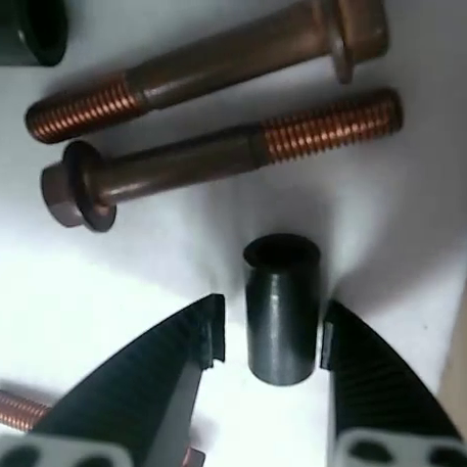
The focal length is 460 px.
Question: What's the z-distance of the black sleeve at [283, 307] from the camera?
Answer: 12 cm.

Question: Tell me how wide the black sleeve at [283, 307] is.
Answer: 2 cm.

